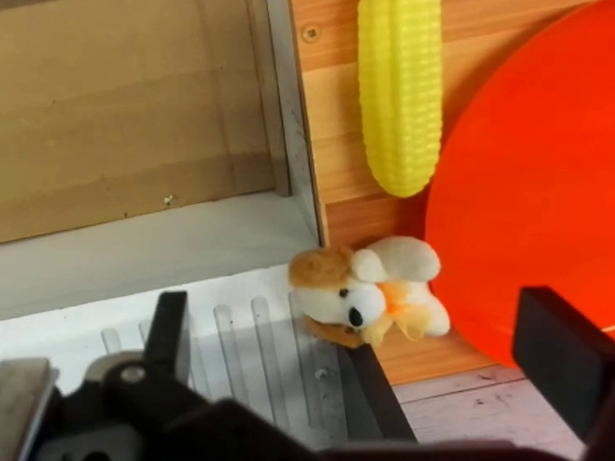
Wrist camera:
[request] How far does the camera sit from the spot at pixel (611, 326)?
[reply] 29 centimeters
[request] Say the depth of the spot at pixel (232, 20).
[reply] 32 centimeters
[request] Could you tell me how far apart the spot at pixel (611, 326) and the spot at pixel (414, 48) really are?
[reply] 17 centimeters
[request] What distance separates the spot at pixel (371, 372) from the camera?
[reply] 26 centimeters
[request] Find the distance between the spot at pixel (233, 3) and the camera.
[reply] 32 centimeters
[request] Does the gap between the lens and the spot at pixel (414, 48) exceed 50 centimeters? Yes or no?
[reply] no
